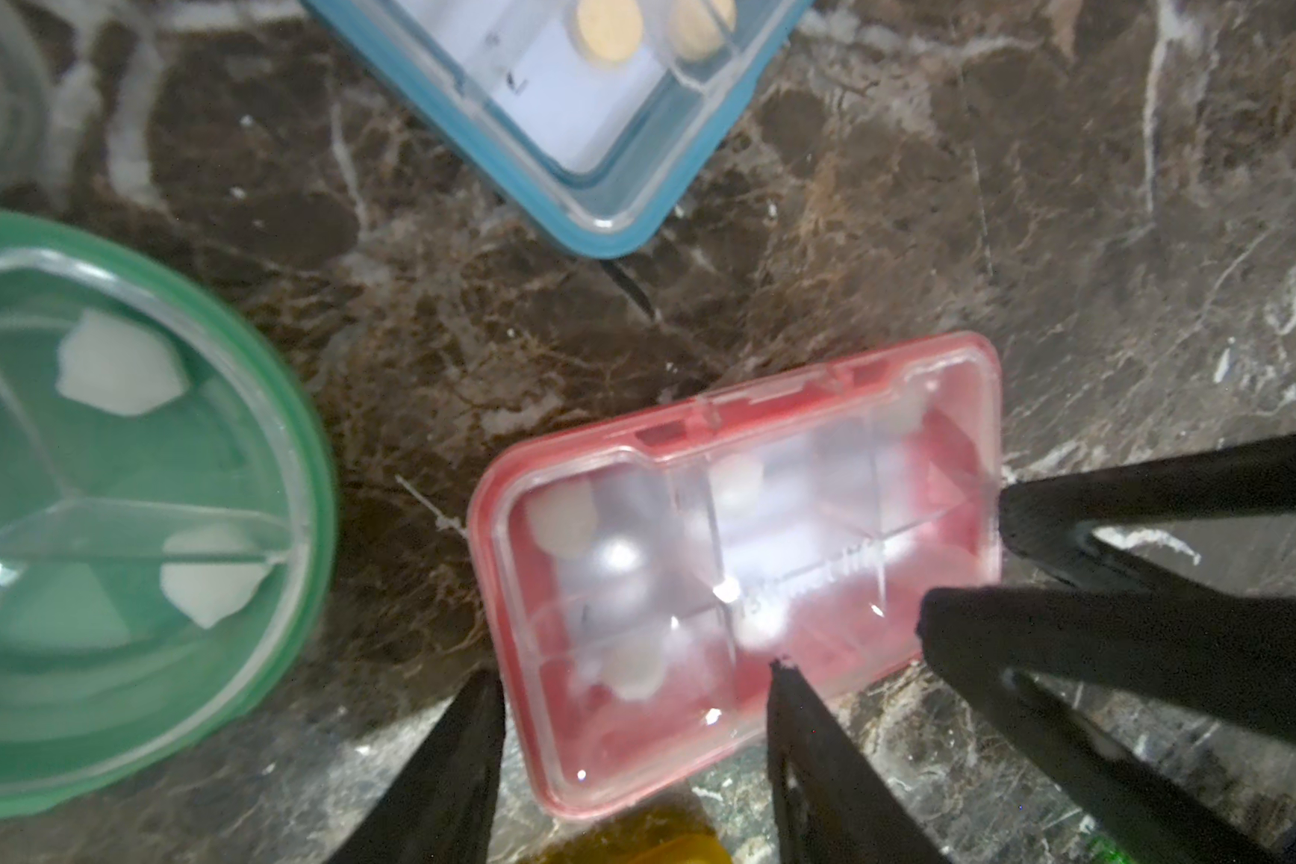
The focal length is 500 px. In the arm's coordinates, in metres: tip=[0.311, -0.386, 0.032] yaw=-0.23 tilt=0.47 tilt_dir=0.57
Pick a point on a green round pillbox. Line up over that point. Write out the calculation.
Green round pillbox: pixel (98, 511)
Where the gripper would land: (604, 646)
Offset right in the image ≈ -0.081 m
Offset up in the image ≈ 0.040 m
Image right, in the arm's axes = (cos(yaw), sin(yaw)) = (cos(-0.23), sin(-0.23)) = (0.974, -0.228)
Image up, in the arm's axes = (-sin(yaw), cos(yaw)) = (0.228, 0.974)
Move = offset right × image right + offset up × image up = -0.081 × (0.974, -0.228) + 0.040 × (0.228, 0.974) = (-0.070, 0.057) m
Target = tip + move = (0.311, -0.386) + (-0.070, 0.057) = (0.241, -0.329) m
Length of the move = √((-0.070)² + 0.057²) = 0.090 m
Lined up already (within 0.02 m)? 0.090 ≥ 0.02, so no
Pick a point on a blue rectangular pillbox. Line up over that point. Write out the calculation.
Blue rectangular pillbox: pixel (580, 85)
Where the gripper would land: (604, 646)
Offset right in the image ≈ -0.005 m
Offset up in the image ≈ 0.106 m
Image right, in the arm's axes = (cos(yaw), sin(yaw)) = (cos(-0.23), sin(-0.23)) = (0.974, -0.228)
Image up, in the arm's axes = (-sin(yaw), cos(yaw)) = (0.228, 0.974)
Move = offset right × image right + offset up × image up = -0.005 × (0.974, -0.228) + 0.106 × (0.228, 0.974) = (0.019, 0.104) m
Target = tip + move = (0.311, -0.386) + (0.019, 0.104) = (0.330, -0.282) m
Length of the move = √(0.019² + 0.104²) = 0.106 m
Lined up already (within 0.02 m)? 0.106 ≥ 0.02, so no
